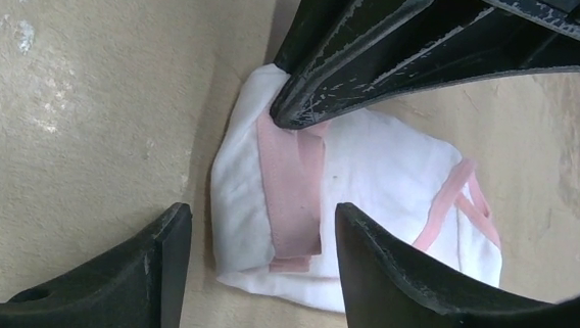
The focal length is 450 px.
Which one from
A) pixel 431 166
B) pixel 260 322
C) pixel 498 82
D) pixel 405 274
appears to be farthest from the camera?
pixel 498 82

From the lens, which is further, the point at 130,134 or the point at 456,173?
the point at 456,173

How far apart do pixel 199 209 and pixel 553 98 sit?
343 millimetres

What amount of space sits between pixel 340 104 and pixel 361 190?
0.050 metres

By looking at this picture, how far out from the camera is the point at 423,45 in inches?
5.35

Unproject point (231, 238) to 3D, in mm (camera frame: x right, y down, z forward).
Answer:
(-21, 26, 154)

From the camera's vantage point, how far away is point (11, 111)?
0.121 metres

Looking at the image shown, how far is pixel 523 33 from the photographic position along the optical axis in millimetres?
145

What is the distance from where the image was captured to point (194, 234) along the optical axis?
15.5 cm

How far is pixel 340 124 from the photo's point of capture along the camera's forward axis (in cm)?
19.4

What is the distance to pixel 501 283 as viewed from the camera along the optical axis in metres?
0.294

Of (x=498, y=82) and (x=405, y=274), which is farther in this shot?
(x=498, y=82)

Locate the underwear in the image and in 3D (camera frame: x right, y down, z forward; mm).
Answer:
(358,190), at (30, 11, 194)

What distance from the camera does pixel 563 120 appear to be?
0.389 m

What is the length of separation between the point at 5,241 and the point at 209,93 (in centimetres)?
8.2

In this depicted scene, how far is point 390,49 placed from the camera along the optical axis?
0.140 metres

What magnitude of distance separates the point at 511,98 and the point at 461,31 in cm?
22.7

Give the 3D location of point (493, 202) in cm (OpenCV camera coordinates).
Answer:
(13.3, 2.5, 29.7)
